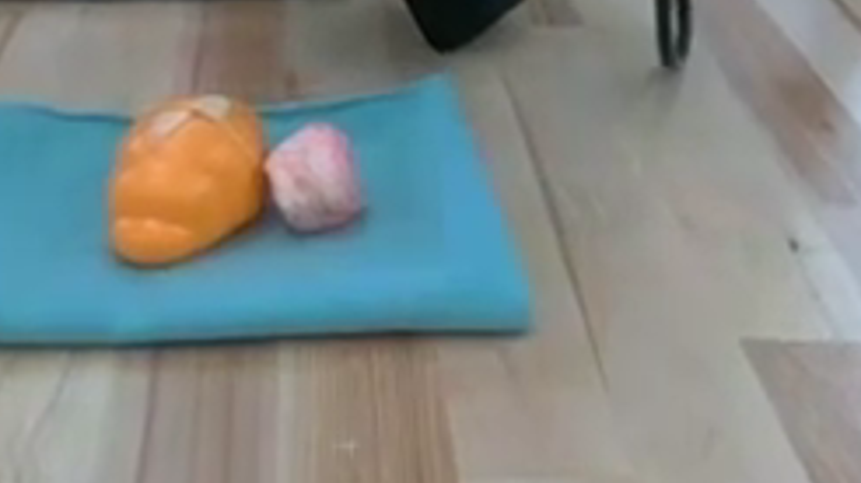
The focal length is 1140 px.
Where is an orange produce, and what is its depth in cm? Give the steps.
Pixel: (187, 162)
Endpoints: (187, 99), (187, 257)
Apparent span = 257 - 99 = 158 px
Real span ~ 4.7 cm
Depth = focal length * real span / apparent span = 1140 * 4.7 / 158 = 33.9 cm
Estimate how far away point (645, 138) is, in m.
0.420
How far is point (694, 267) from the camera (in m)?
0.355
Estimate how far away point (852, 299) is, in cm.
34.5
